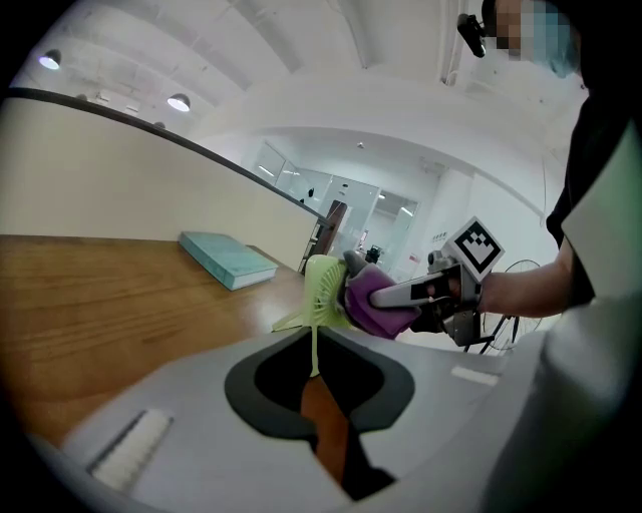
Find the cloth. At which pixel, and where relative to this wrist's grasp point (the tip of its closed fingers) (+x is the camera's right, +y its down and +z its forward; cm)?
[373,307], offset (7.2, 2.3, 9.4)

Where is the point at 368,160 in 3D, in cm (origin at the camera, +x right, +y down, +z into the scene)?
(121.4, -224.2, 318.2)

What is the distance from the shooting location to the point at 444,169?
2.420 metres

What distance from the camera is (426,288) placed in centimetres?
16.5

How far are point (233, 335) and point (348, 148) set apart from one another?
429.3 cm

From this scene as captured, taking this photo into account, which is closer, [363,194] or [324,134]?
[324,134]

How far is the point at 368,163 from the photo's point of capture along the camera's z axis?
3188 mm

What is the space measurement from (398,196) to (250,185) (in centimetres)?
353.7

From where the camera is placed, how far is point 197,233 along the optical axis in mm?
371

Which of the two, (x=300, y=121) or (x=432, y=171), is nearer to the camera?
(x=300, y=121)

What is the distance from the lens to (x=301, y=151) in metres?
3.880

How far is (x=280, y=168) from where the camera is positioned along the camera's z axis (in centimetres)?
371.7

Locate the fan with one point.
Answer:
[321,291]

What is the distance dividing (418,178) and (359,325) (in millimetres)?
3823

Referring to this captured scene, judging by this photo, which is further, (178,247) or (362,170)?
(362,170)

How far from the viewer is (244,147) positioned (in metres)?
2.754

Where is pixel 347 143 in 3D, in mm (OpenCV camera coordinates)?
(746, -2776, 3260)

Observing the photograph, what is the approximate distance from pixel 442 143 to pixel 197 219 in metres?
2.112

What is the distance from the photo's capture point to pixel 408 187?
9.521 feet
